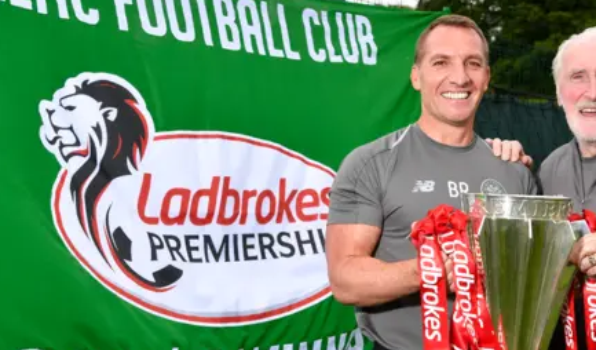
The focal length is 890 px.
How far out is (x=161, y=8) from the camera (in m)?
2.93

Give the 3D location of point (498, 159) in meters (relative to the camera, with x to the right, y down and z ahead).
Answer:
(0.55, -0.04, 2.42)

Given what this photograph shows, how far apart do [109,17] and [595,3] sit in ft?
85.6

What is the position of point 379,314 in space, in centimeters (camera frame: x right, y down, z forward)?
(22, 37, 235)

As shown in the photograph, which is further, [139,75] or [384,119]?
[384,119]

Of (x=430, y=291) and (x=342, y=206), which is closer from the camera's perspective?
(x=430, y=291)

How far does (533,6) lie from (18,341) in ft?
84.6

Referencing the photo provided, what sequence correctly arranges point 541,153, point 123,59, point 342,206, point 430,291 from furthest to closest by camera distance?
point 541,153, point 123,59, point 342,206, point 430,291

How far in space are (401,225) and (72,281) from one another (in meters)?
1.00

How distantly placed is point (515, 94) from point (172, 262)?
9.38 feet

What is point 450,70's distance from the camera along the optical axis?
2.36 meters

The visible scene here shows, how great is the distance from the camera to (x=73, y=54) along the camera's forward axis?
2.66 m

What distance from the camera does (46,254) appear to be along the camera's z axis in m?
2.55

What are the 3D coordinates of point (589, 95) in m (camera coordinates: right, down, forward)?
(0.74, -0.20, 2.25)

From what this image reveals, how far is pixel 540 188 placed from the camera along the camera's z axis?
2.50m

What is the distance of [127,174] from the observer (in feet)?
9.08

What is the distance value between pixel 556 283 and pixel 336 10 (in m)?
1.99

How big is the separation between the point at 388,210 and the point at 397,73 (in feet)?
5.21

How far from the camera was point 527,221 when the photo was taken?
1.75 m

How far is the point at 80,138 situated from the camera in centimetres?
265

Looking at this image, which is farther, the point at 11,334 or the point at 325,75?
the point at 325,75

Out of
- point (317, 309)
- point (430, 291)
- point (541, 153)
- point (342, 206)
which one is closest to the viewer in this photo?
point (430, 291)

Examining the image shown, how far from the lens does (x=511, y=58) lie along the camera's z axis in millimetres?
6175
